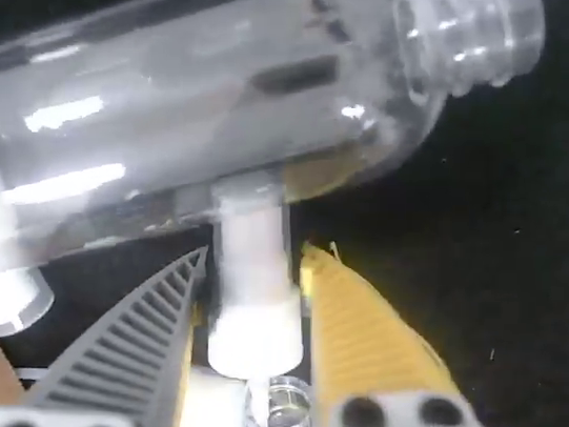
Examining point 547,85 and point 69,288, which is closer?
point 547,85

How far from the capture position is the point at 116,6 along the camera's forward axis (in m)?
0.11

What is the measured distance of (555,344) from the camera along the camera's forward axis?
14.4cm

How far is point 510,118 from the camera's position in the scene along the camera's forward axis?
0.12 m

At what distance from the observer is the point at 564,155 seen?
0.12 metres

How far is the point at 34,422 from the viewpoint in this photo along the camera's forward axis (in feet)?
0.23

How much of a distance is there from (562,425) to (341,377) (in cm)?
11.1

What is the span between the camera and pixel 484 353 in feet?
0.48

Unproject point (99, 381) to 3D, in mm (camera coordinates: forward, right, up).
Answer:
(85, -33, -29)

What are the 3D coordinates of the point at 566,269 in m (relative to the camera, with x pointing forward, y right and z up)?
(0.133, 0.076, -0.015)

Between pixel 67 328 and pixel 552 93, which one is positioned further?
pixel 67 328

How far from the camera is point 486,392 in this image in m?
0.15

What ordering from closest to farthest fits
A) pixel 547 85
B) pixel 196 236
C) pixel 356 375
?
pixel 356 375 → pixel 547 85 → pixel 196 236

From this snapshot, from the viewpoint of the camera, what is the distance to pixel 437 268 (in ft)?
0.45

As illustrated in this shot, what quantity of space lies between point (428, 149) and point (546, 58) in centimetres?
3.3

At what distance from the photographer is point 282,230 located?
0.12 meters

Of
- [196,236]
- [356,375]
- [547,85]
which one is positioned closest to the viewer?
[356,375]

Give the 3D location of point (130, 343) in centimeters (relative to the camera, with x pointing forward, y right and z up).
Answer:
(9.5, -3.0, -2.6)

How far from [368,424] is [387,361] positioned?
0.01m

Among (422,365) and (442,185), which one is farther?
(442,185)

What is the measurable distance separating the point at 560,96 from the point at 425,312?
0.07 meters

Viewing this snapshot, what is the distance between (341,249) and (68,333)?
0.09 m
